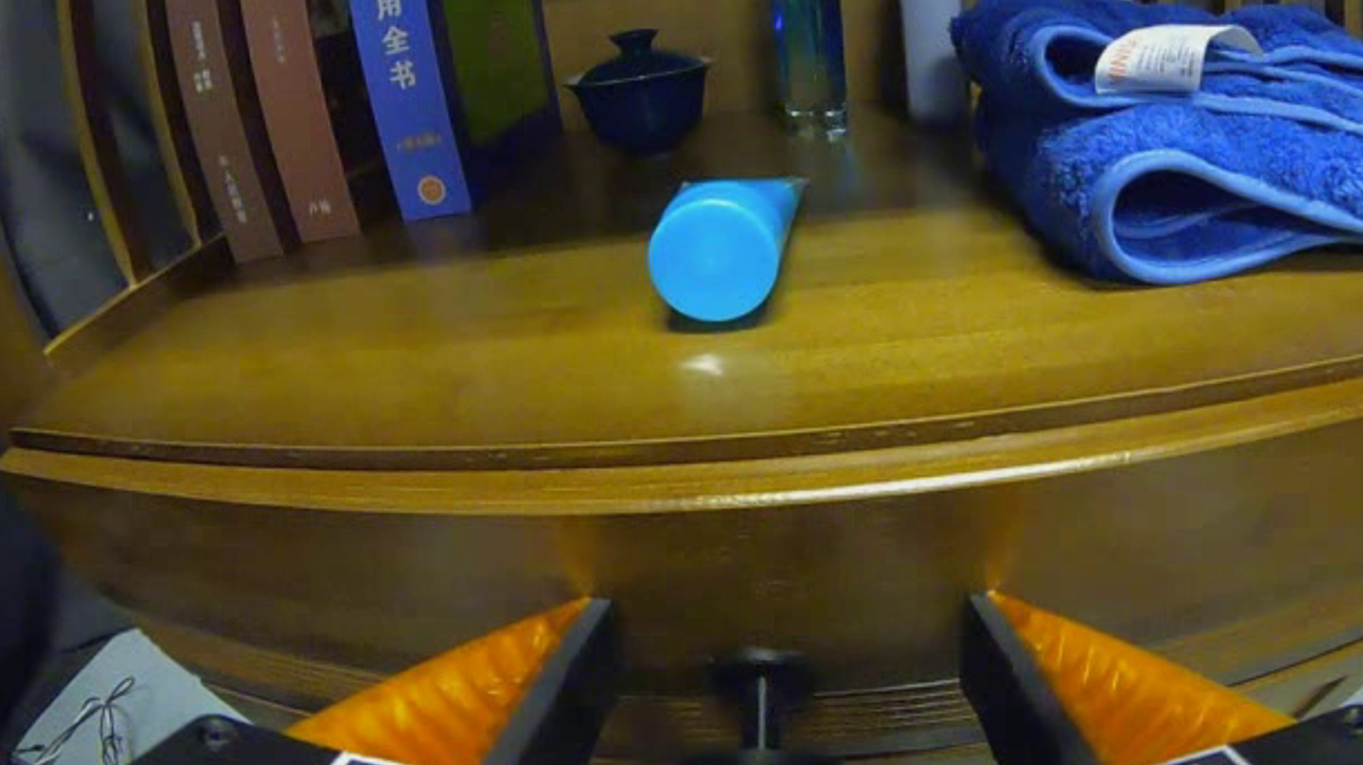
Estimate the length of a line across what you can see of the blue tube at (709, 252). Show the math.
Real span ~ 3.4 cm
Edges: (648, 252), (786, 252)
Span in pixels = 786 - 648 = 138 px
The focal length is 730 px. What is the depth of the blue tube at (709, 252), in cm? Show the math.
Depth = focal length * real span / span in pixels = 730 * 3.4 / 138 = 18.0 cm
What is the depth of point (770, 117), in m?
0.45
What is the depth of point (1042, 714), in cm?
9.3
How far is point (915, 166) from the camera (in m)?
0.31
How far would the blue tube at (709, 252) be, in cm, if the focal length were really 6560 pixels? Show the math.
Depth = focal length * real span / span in pixels = 6560 * 3.4 / 138 = 161.6 cm
